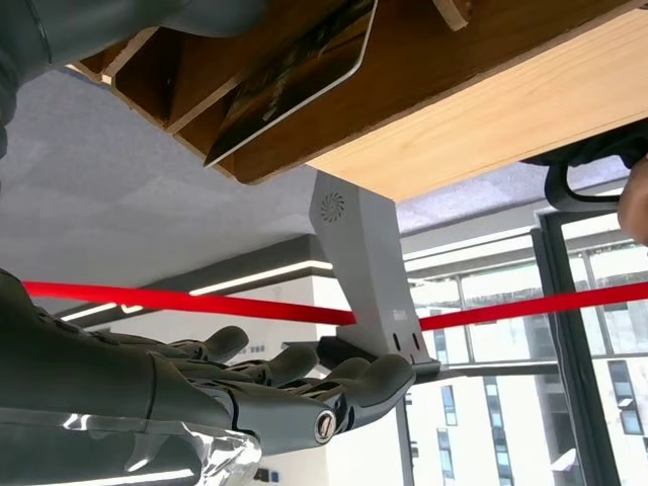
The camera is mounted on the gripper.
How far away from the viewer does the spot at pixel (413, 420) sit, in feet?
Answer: 14.0ft or so.
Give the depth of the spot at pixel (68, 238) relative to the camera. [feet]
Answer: It's 10.2ft away.
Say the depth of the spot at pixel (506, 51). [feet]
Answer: The depth is 0.4ft.
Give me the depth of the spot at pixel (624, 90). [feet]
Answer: 1.4ft from the camera.
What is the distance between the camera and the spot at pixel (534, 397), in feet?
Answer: 12.3ft, roughly.
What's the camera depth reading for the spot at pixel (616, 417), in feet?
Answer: Its depth is about 11.3ft.
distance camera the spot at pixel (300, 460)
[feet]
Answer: Looks like 11.1ft.
